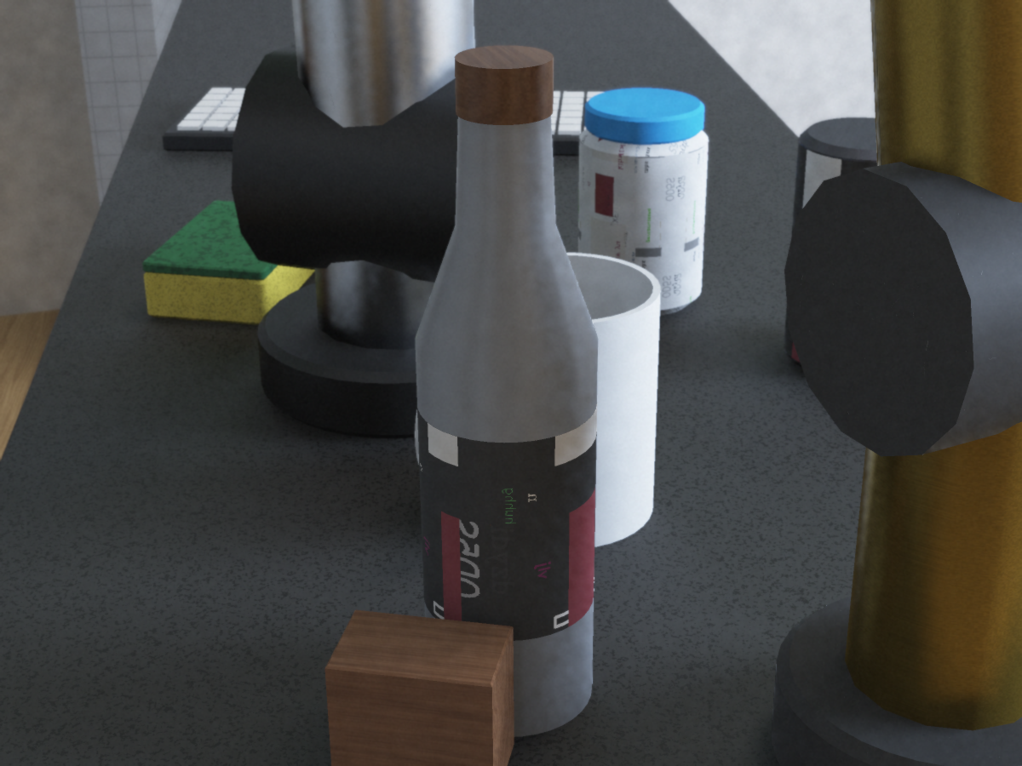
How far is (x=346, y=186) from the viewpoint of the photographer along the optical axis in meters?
0.724

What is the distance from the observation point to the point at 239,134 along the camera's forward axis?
2.418ft

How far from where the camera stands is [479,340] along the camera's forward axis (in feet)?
1.622

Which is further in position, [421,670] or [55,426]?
[55,426]

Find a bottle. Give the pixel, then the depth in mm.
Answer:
(510, 397), 497 mm

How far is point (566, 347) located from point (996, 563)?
0.145m

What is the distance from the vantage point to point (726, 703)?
22.41 inches

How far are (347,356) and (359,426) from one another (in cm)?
3.5

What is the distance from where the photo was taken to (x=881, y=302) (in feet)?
1.462

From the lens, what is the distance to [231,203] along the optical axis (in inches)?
38.36

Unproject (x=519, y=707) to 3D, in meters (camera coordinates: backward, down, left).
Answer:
(-0.548, 0.112, -0.003)

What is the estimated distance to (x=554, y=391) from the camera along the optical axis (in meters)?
0.501

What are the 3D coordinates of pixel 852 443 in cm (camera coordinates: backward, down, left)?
(-75.1, 2.9, -16.1)

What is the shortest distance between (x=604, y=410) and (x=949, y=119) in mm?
240

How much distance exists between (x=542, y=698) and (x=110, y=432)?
0.311 m

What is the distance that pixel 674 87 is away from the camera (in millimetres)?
1348

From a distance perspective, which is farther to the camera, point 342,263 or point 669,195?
point 669,195

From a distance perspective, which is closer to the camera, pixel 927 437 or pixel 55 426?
pixel 927 437

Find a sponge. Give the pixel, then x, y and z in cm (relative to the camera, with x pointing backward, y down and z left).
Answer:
(215, 273), at (-87.6, -6.0, 16.3)
